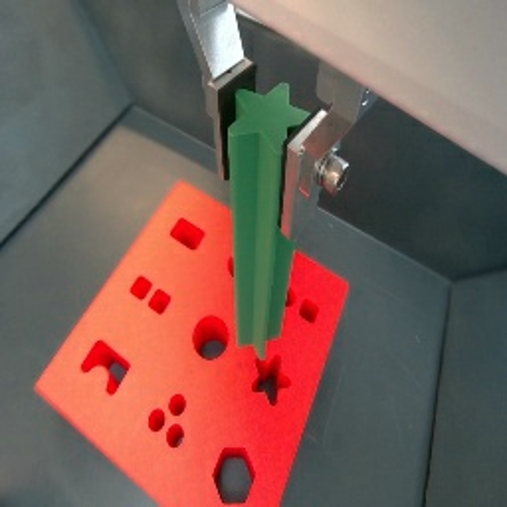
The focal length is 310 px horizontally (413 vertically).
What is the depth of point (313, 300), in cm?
33.5
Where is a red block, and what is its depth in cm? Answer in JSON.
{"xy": [218, 280], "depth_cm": 33.9}
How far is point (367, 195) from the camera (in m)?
0.400
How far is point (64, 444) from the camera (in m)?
0.307
